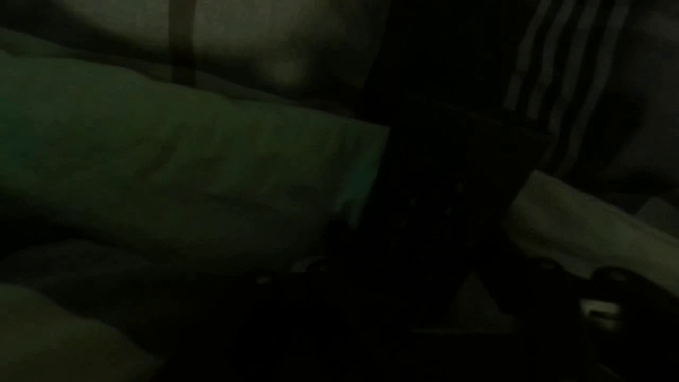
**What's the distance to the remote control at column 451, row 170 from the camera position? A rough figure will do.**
Measured from the camera, the remote control at column 451, row 170 is 12 centimetres away.

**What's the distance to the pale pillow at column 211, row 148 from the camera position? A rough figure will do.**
Measured from the camera, the pale pillow at column 211, row 148 is 15 centimetres away.

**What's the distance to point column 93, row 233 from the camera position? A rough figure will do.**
Measured from the camera, point column 93, row 233 is 15 centimetres away.

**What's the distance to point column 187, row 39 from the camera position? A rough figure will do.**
Measured from the camera, point column 187, row 39 is 15 centimetres away.

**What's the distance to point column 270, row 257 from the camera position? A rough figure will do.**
Measured from the camera, point column 270, row 257 is 17 centimetres away.

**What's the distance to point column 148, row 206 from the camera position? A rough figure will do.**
Measured from the camera, point column 148, row 206 is 15 centimetres away.

